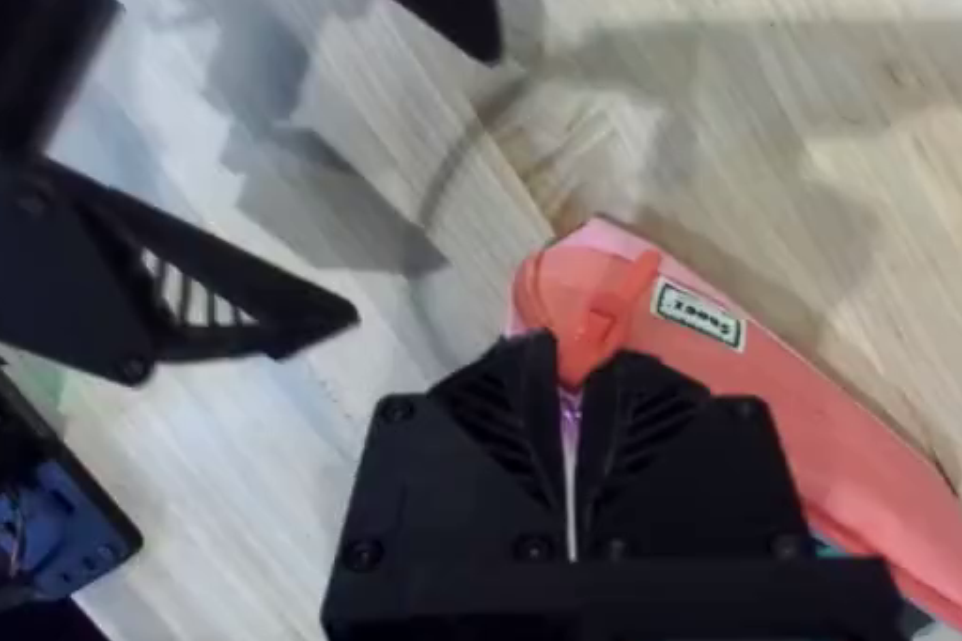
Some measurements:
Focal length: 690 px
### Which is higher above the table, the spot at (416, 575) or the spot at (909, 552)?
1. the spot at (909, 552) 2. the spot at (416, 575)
2. the spot at (416, 575)

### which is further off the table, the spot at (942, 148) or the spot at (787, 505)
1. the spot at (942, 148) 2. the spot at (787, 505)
2. the spot at (787, 505)

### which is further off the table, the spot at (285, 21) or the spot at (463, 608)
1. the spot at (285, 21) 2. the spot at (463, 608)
2. the spot at (463, 608)

